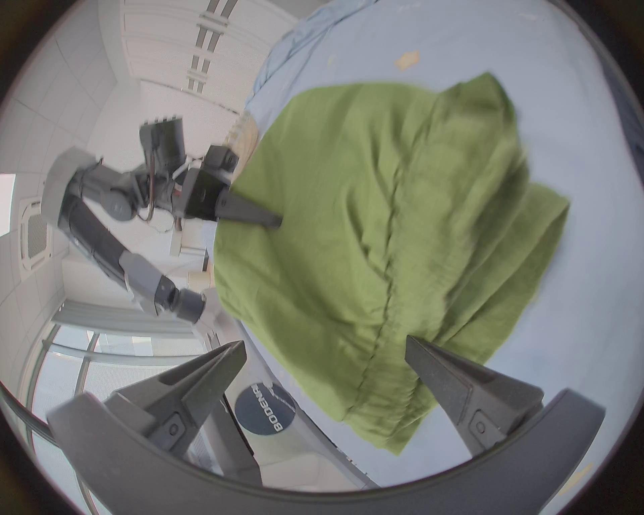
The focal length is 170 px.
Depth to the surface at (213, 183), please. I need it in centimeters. 15.3 centimeters, roughly.
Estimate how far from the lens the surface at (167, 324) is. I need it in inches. It's 93.2 inches away.
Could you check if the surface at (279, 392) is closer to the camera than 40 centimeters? yes
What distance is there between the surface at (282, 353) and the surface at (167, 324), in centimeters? ~372.1 centimeters
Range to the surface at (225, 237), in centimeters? About 16.3 centimeters from the camera.
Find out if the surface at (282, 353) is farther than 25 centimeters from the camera no
